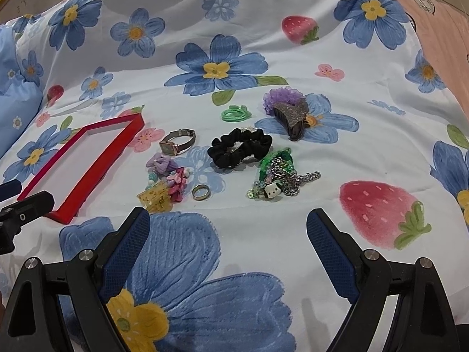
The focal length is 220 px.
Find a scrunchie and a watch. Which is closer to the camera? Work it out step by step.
Scrunchie: pixel (256, 144), depth ≈ 30.0 cm
Watch: pixel (169, 148), depth ≈ 35.1 cm
Comparison: 30.0 < 35.1
Answer: scrunchie
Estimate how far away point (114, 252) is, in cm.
7.2
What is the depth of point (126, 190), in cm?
29.9
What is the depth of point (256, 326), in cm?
13.3
